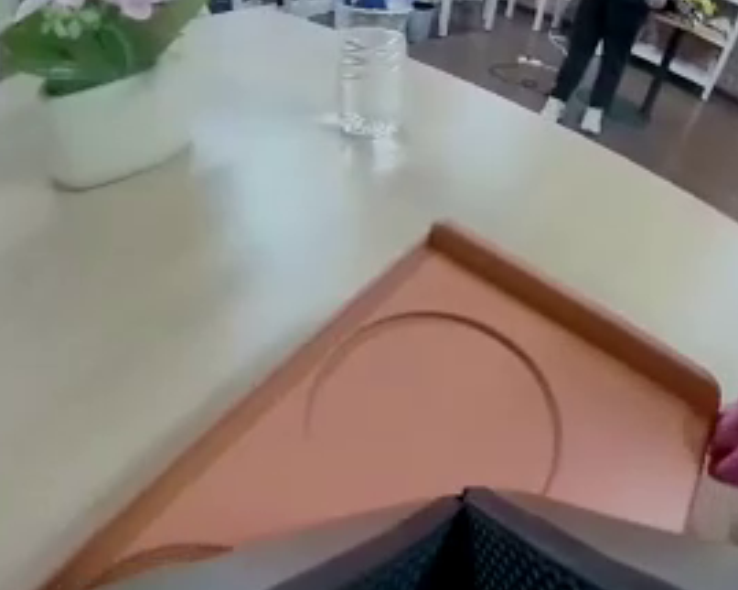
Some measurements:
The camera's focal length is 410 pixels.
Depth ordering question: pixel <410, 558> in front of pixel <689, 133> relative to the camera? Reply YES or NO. YES
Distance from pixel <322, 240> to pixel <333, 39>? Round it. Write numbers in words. Forty-six centimetres
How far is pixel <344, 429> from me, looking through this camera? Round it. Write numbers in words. Twelve centimetres
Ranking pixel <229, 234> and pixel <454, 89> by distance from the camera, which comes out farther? Pixel <454, 89>
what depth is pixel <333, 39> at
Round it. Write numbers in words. Fifty-nine centimetres
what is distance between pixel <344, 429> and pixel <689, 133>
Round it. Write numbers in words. Three hundred sixty-six centimetres
